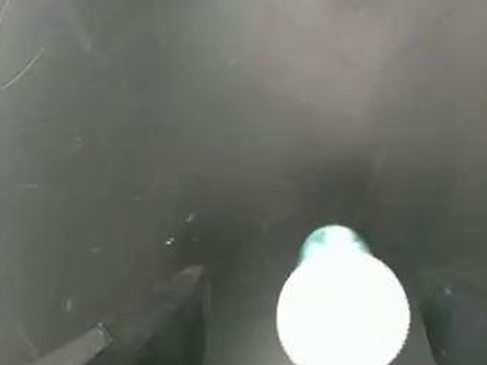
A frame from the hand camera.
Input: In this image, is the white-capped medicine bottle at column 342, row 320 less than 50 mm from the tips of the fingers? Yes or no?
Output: Yes.
